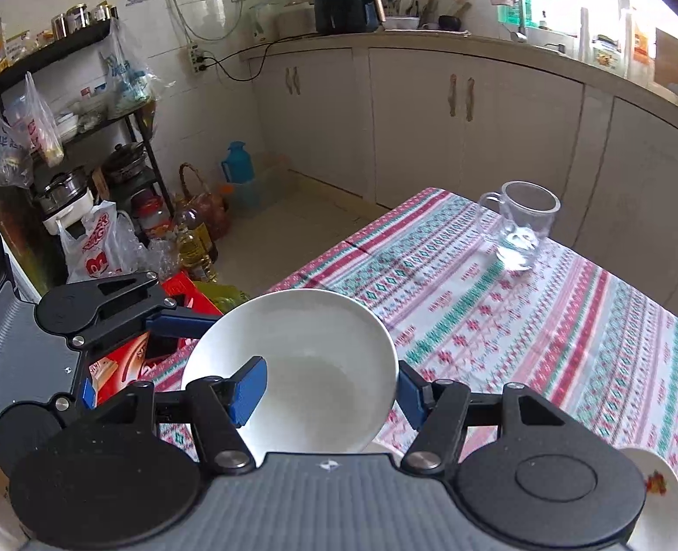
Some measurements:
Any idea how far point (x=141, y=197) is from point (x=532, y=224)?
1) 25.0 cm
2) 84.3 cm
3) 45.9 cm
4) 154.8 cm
4

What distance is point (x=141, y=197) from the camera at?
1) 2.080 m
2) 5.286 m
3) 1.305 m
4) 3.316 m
3

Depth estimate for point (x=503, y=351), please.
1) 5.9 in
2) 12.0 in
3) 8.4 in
2

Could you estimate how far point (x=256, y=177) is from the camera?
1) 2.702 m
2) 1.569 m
2

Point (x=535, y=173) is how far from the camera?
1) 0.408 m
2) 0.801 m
2

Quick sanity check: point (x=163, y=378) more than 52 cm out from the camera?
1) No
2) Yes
1

